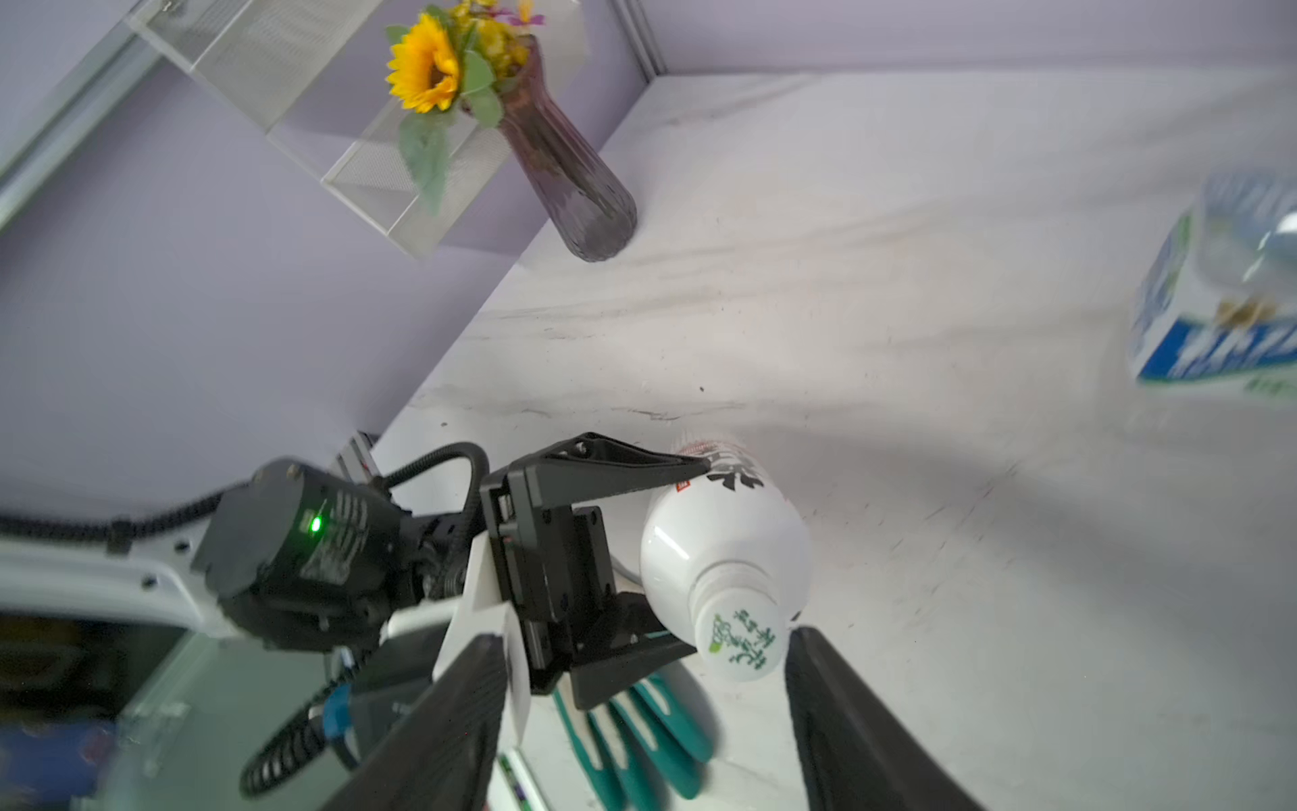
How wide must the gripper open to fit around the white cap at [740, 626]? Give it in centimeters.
About 2.8 centimeters

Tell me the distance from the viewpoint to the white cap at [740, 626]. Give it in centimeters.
About 14.4 centimeters

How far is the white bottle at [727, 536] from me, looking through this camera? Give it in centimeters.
About 17.7 centimeters

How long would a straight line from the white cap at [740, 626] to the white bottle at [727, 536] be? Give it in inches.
About 1.5 inches

